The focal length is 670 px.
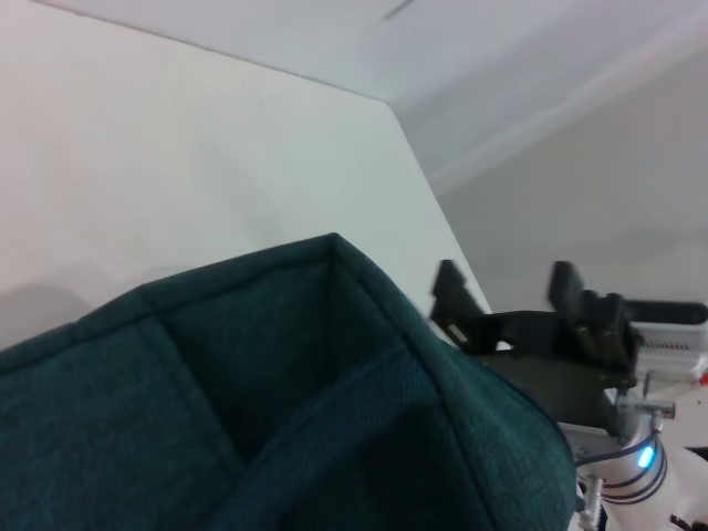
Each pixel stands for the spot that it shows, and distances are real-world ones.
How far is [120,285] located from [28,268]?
0.169 ft

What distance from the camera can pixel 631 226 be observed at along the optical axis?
1.493m

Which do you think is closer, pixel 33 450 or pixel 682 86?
pixel 33 450

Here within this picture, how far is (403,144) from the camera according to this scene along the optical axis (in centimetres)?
86.7

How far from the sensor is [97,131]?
0.405 metres

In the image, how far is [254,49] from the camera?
0.590m

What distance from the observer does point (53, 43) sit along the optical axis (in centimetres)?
40.8

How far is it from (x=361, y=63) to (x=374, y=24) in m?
0.075

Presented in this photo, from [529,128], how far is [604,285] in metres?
0.460

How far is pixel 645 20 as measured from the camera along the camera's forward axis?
97.3cm

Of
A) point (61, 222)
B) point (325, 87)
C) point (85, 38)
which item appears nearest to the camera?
point (61, 222)

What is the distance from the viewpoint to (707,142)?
54.18 inches

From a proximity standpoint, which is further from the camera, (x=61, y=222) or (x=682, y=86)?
(x=682, y=86)

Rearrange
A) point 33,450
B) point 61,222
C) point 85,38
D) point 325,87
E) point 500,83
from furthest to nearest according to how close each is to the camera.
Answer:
point 500,83, point 325,87, point 85,38, point 61,222, point 33,450

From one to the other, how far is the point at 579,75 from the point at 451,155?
0.264 metres

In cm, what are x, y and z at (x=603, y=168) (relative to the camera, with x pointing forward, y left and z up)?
(145.9, -55.0, 21.6)

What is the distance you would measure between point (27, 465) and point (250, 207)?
0.276 m

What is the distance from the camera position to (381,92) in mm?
819

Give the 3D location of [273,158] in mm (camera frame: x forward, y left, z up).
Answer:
(568, 62, 93)

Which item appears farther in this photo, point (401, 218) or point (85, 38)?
point (401, 218)

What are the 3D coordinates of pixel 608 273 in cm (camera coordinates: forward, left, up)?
(155.3, -59.9, -1.1)

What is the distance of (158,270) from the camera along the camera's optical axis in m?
0.393

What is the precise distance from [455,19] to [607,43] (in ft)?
1.362
